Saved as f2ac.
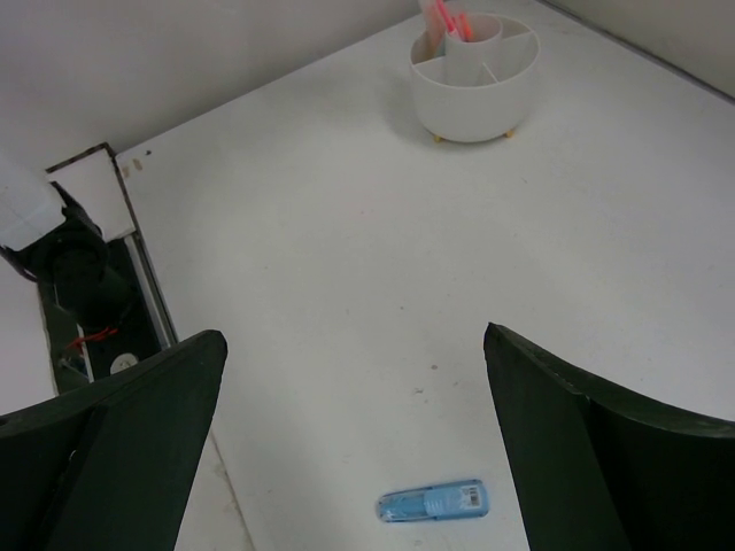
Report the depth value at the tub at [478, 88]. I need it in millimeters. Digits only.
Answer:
481
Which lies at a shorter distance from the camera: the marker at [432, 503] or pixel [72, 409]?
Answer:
pixel [72, 409]
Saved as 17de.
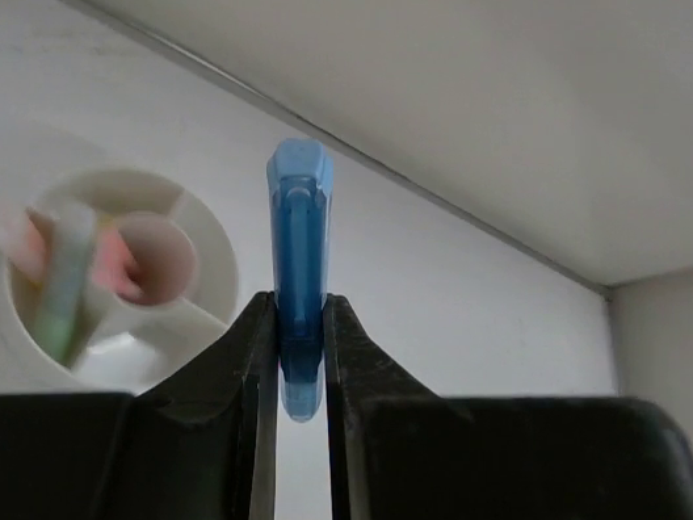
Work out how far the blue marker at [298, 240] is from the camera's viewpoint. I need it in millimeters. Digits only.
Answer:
110
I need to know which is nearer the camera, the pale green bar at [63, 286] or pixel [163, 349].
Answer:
pale green bar at [63, 286]
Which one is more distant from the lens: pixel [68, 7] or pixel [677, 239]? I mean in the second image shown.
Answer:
pixel [677, 239]
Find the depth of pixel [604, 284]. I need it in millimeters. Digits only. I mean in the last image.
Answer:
991
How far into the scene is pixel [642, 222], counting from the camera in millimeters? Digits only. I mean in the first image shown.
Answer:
471
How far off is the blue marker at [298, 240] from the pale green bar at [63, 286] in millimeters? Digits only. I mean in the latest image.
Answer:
249
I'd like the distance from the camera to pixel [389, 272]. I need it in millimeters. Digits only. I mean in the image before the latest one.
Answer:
484
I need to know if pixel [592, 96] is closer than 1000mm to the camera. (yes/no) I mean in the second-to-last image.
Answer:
Yes.
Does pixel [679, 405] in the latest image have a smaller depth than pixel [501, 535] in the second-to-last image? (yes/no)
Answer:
No.
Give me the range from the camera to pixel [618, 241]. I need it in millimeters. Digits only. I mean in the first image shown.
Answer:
463
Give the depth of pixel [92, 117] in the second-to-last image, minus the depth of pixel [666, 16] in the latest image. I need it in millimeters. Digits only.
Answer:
191
